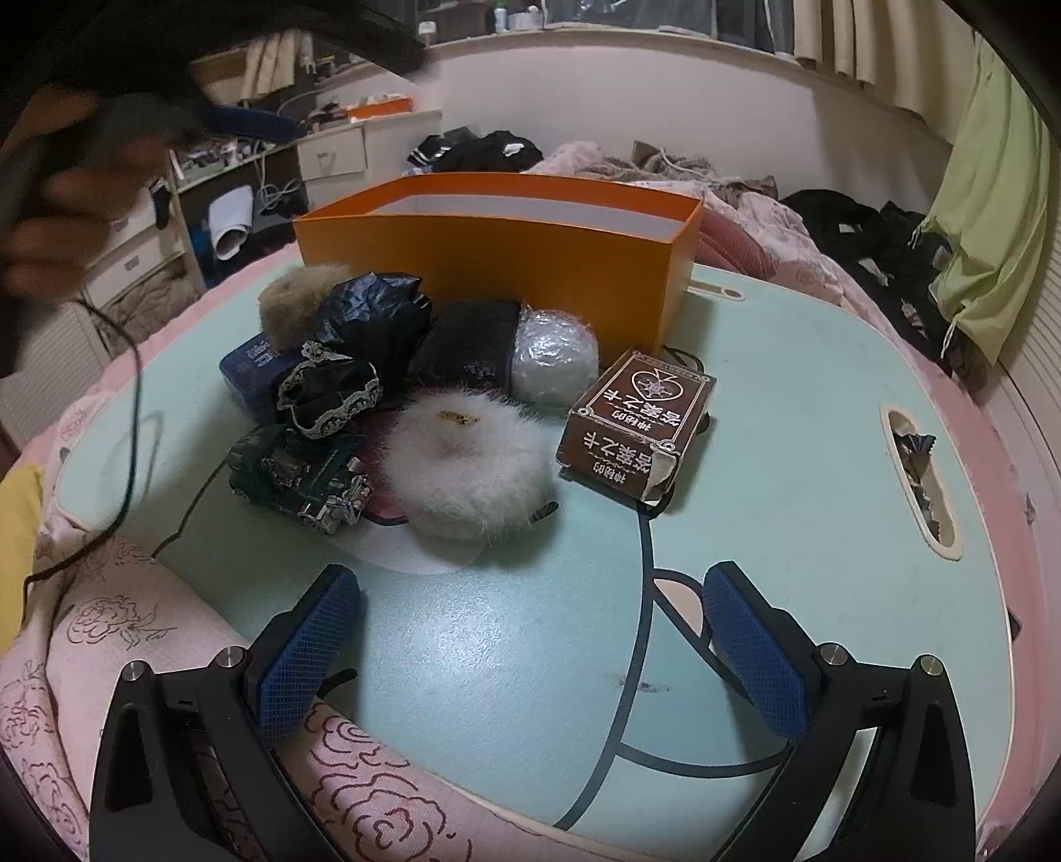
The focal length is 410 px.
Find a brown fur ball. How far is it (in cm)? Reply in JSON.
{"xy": [289, 304], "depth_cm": 15.9}
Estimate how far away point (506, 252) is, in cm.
17.0
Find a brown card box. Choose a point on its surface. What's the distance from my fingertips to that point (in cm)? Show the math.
Where the fingertips would meet: at (527, 563), depth ≈ 12.9 cm
Brown card box: at (628, 432), depth ≈ 12.6 cm
Forward = object depth - fingertip depth = 12.6 - 12.9 = -0.3 cm
Right of the fingertips ≈ 3.2 cm
Down from the fingertips ≈ -4.2 cm
Total distance = √(forward² + right² + down²) = √((-0.3)² + 3.2² + (-4.2)²) = 5.3 cm
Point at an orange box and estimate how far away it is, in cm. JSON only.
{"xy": [595, 249], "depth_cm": 15.4}
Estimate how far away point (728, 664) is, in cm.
9.4
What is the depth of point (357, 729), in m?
0.082
